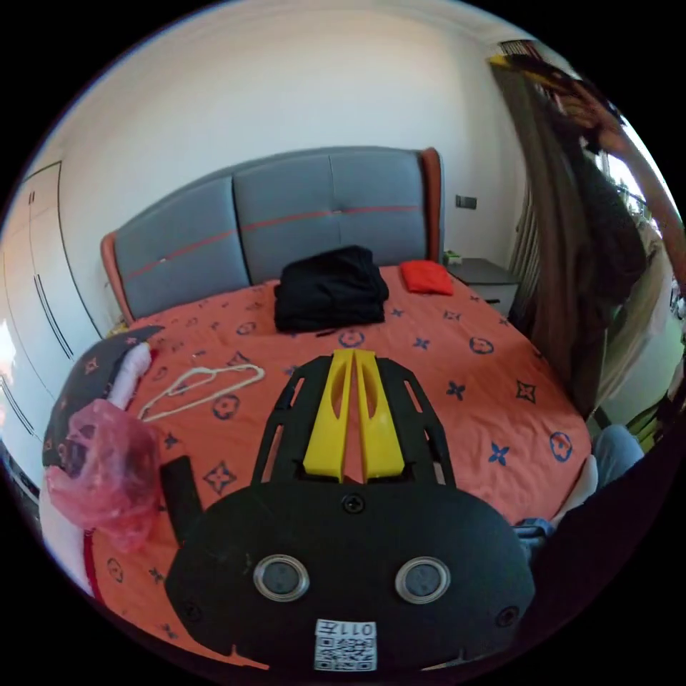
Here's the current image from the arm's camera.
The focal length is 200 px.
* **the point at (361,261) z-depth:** 66.1 centimeters
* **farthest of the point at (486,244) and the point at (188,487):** the point at (486,244)
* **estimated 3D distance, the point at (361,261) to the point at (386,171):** 57.4 centimeters
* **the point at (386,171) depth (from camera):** 73.0 centimeters
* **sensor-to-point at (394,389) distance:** 9.2 centimeters
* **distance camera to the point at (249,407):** 41.4 centimeters
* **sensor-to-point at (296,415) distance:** 7.9 centimeters
